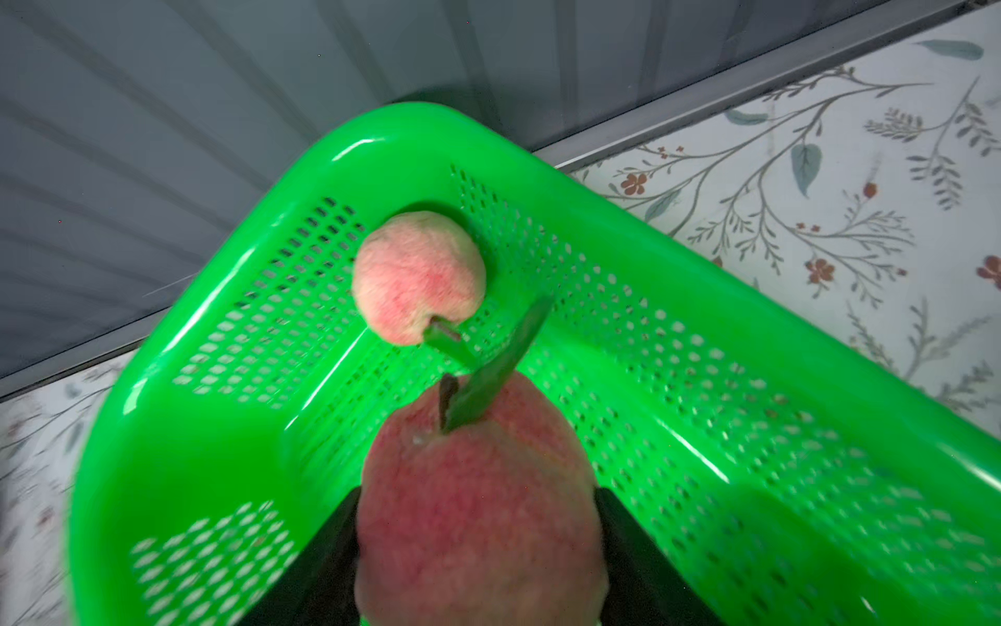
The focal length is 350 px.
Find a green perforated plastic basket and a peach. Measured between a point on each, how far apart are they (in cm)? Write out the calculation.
Green perforated plastic basket: at (808, 485), depth ≈ 13.9 cm
Peach: at (418, 264), depth ≈ 16.8 cm
Offset in the image plane ≈ 18.2 cm
Depth offset = 16.8 - 13.9 = 2.9 cm
Straight-line distance = √(offset in the image plane² + depth offset²) = √(18.2² + 2.9²) = 18.4 cm
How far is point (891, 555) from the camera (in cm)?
13.0
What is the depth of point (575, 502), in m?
0.075
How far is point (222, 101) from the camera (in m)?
0.188
